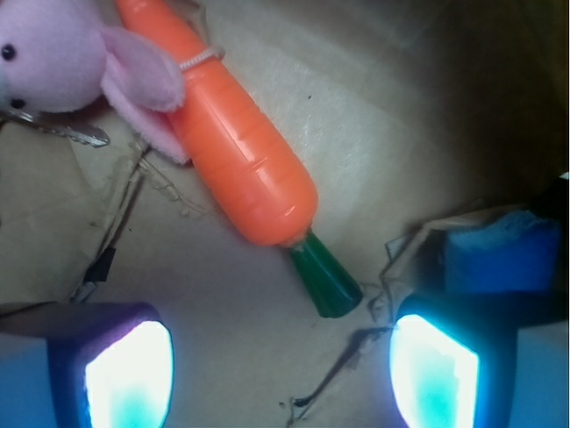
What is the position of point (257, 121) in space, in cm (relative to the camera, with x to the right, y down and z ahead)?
(-0.4, -3.0, 9.2)

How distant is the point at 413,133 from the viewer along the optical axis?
115mm

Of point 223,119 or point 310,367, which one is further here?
point 310,367

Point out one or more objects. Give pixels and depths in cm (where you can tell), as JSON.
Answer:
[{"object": "orange toy carrot", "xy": [235, 152], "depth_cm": 8.9}, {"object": "blue sponge", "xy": [502, 254]}, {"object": "pink plush rabbit", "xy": [72, 58]}]

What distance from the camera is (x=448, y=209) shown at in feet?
0.401

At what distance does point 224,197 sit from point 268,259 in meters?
0.033

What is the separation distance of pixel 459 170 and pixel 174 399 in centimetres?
15.2

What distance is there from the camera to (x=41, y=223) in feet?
0.327

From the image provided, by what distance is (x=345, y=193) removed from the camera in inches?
4.53

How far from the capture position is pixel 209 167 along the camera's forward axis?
9.3 centimetres

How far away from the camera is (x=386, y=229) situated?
4.72 inches

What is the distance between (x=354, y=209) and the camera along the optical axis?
0.117 metres

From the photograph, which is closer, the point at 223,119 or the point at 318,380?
the point at 223,119

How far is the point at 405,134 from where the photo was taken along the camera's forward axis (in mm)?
115

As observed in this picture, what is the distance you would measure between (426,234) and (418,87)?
0.194 ft

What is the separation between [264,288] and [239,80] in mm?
78

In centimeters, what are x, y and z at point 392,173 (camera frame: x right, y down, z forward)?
(4.9, -1.8, 11.7)
